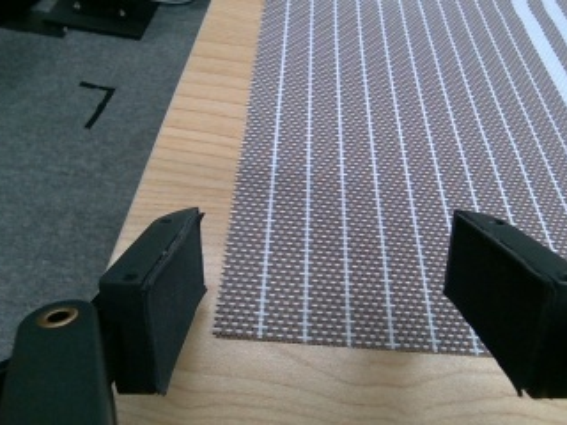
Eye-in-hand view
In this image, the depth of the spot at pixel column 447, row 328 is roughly 11.4 cm.
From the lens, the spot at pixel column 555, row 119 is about 17.5 cm away.
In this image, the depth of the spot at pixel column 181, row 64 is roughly 117.7 cm.
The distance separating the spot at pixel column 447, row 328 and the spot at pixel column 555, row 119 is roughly 12.6 cm.
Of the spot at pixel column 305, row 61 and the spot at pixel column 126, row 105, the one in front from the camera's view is the spot at pixel column 305, row 61.
